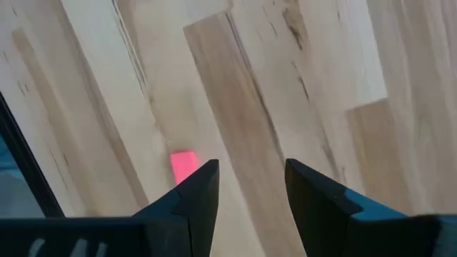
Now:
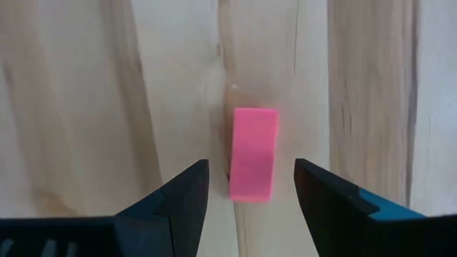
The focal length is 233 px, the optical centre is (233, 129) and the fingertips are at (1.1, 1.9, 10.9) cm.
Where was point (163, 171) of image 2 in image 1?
[148, 195]
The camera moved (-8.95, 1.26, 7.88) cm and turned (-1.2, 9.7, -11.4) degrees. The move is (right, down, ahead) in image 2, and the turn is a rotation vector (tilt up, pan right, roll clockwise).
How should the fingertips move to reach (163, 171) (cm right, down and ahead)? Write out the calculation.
In image 1: (148, 195)
Lens distortion: small
With the camera's turn undone = (148, 195) rotated by (1.2, -9.7, 11.4) degrees = (88, 172)
Disparity in x = 88 - 163 = -75 px
Pixels from centre = 88 - 233 = -145 px
Depth = (focal length * move right - pixels from centre * move ahead) / disparity = (233 * (-8.95) - (-145) * 7.88) / (-75) = (-2085.35 - (-1142.6)) / (-75) = -942.75 / (-75) = 12.6 cm
Right of the camera = (x - centre x) * depth / focal length = (163 - 233) * 12.6 / 233 = -3.8 cm
Down from the camera = (y - centre y) * depth / focal length = (171 - 129) * 12.6 / 233 = 2.3 cm
From the fingertips = (right, down, depth) - fingertips = (-3.8, 2.3, 12.6) - (1.1, 1.9, 10.9) = (-4.9, 0.4, 1.7) cm
If I closed now, would that point be between the fingertips? maybe
